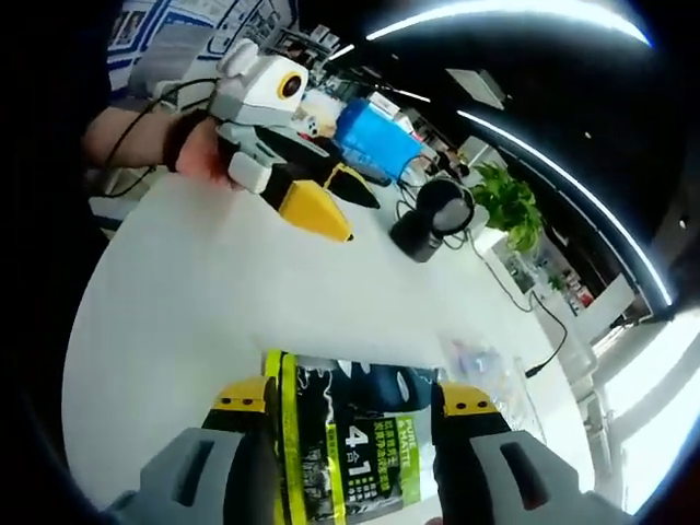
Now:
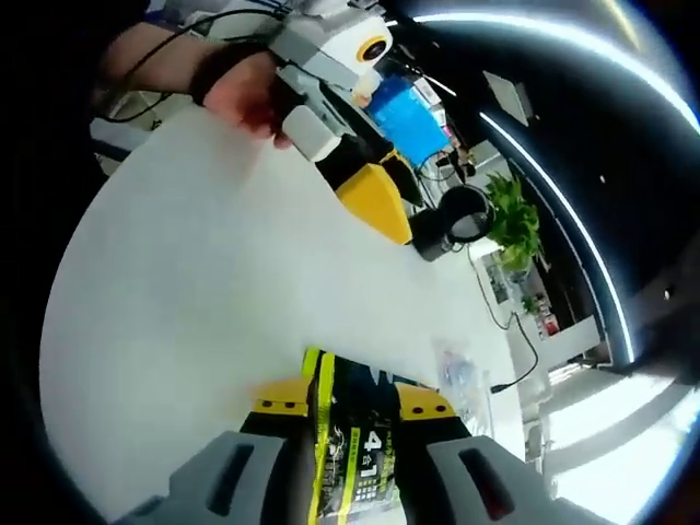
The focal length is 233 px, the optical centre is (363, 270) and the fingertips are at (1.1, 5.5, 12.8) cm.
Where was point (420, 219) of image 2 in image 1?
[403, 223]
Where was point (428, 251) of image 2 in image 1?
[419, 252]
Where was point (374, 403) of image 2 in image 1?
[349, 395]
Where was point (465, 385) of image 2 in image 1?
[486, 373]
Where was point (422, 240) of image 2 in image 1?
[409, 242]
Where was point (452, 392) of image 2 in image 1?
[469, 380]
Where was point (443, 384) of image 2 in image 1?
[456, 374]
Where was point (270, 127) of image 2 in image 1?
[226, 176]
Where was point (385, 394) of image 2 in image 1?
[363, 385]
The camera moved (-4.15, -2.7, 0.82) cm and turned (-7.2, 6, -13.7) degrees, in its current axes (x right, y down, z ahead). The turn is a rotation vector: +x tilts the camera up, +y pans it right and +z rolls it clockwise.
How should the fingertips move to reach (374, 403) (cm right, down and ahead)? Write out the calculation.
In image 1: (349, 395)
Lens distortion: too large to triangulate
Depth by eye ≈ 13.9 cm
Right of the camera ≈ 0.7 cm
Down from the camera ≈ 9.0 cm
From the fingertips = (right, down, depth) − fingertips = (0.7, 9.0, 13.9) − (1.1, 5.5, 12.8) = (-0.4, 3.5, 1.1) cm
Is that point where the fingertips would close? no
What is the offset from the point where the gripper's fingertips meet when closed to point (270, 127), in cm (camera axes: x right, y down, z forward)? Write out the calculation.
In image 1: (226, 176)
Lens distortion: too large to triangulate
Depth by eye ≈ 14.2 cm
Right of the camera ≈ -7.1 cm
Down from the camera ≈ -10.9 cm
From the fingertips = (right, down, depth) − fingertips = (-7.1, -10.9, 14.2) − (1.1, 5.5, 12.8) = (-8.2, -16.4, 1.4) cm
Is that point where the fingertips would close? no
